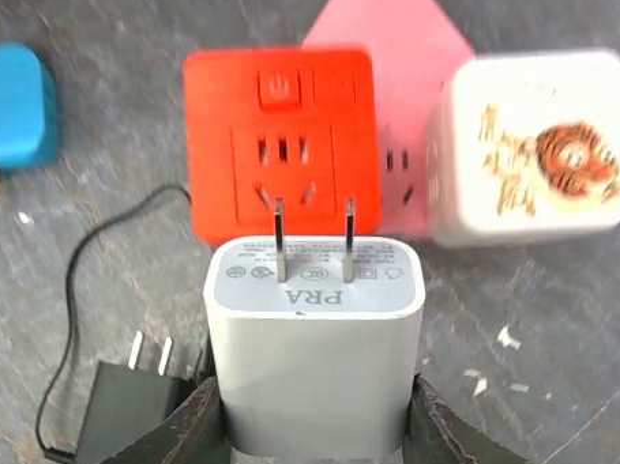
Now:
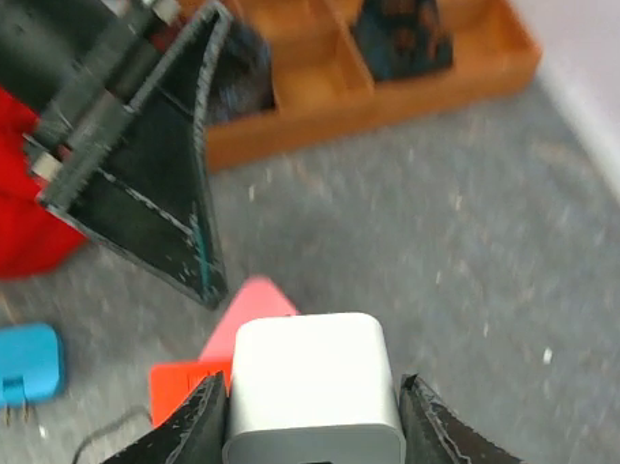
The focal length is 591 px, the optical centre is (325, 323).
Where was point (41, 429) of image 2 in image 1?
[21, 214]
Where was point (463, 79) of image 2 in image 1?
out of view
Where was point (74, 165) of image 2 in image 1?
out of view
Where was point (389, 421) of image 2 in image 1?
moved
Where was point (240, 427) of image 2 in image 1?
moved
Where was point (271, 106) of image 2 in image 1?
out of view
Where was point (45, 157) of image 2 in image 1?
out of view
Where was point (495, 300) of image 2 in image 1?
out of view
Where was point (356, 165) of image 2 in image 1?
out of view
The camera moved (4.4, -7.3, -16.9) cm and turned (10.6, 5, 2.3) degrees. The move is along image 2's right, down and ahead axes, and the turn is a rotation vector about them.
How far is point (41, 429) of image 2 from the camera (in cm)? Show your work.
Same point in image 1: (21, 214)
Lens distortion: small
With the camera's turn undone = (21, 214) rotated by (-10.6, -5, -2.3) degrees = (-44, 336)
Disparity in y = 336 - 429 = -93 px
Pixels from centre = 336 - 323 = 13 px
Depth = (focal length * move down - pixels from centre * move ahead) / disparity = (591 * (-7.3) - 13 * (-16.9)) / (-93) = (-4314.3 - (-219.7)) / (-93) = -4094.6 / (-93) = 44.0 cm
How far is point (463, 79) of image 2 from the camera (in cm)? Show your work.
Same point in image 1: out of view, so can't triangulate
Estimated depth ≈ 53.3 cm
